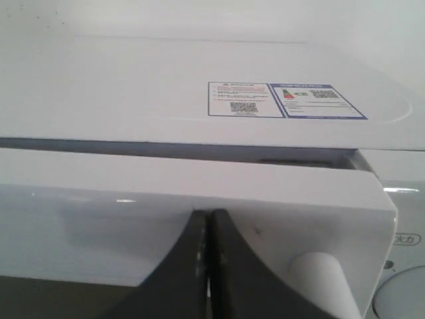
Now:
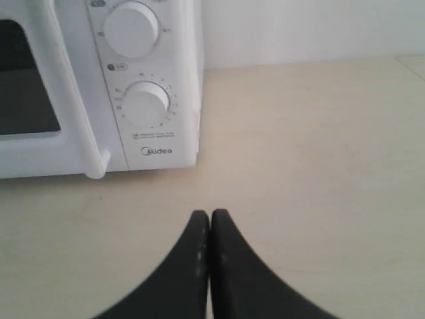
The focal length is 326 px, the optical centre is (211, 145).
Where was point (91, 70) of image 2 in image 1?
out of view
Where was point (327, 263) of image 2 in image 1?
out of view
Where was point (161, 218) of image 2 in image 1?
out of view
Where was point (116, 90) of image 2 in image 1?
out of view
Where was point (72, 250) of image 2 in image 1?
out of view
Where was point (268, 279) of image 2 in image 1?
on the gripper
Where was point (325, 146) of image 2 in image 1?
out of view
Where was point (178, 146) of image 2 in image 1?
out of view
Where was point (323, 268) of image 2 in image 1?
out of view
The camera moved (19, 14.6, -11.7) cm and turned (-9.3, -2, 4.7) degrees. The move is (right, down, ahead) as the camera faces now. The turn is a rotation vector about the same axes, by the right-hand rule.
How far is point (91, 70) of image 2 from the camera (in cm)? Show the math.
In image 1: out of view, so can't triangulate
Depth by eye ≈ 31.8 cm
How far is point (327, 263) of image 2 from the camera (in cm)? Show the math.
In image 1: out of view, so can't triangulate
Depth by eye ≈ 29.4 cm
